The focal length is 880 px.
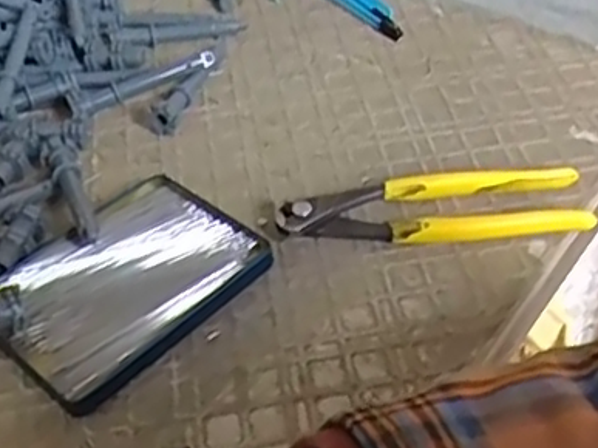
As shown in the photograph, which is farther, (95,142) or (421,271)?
(95,142)

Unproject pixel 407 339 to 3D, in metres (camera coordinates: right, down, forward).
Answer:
(0.052, 0.055, 0.418)

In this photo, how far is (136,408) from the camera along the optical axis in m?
0.400

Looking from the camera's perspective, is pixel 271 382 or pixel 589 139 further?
pixel 589 139

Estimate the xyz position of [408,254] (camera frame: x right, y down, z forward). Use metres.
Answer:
(0.057, 0.016, 0.457)

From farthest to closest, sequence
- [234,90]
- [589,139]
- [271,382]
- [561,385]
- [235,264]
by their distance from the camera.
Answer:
[234,90] > [589,139] > [235,264] > [271,382] > [561,385]

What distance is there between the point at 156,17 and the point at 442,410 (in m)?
0.471

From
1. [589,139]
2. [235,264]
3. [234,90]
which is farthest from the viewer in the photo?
[234,90]

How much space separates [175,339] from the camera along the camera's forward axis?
1.396 feet

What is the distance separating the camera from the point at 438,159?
511mm

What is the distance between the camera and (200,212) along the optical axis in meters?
0.476

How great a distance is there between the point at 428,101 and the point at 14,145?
25.2 cm

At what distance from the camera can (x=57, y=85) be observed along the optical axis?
55.4 centimetres

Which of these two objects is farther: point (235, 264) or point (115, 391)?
point (235, 264)

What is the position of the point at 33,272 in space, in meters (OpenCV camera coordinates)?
(-0.135, 0.025, 0.452)

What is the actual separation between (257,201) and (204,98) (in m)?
0.107

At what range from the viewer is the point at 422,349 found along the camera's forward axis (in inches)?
16.30

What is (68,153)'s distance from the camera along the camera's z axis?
512mm

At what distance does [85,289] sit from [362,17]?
291 mm

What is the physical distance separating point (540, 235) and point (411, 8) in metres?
0.241

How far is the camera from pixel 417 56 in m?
0.587

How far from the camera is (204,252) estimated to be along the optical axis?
457mm

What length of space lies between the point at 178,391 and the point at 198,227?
0.320ft
